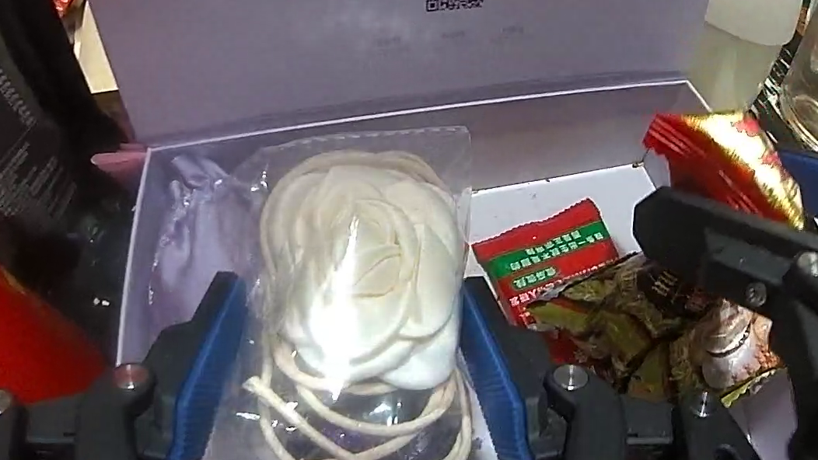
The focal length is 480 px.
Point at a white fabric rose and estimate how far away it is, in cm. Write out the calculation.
Pixel: (362, 244)
Endpoints: (264, 268), (462, 271)
Size in pixels = √((462 - 264)² + (271 - 268)²) = 198 px
Physical size ≈ 4.5 cm
Depth = focal length · physical size / size in pixels = 480 · 4.5 / 198 = 10.9 cm
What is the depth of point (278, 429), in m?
0.086
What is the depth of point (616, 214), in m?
0.184
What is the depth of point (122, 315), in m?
0.119
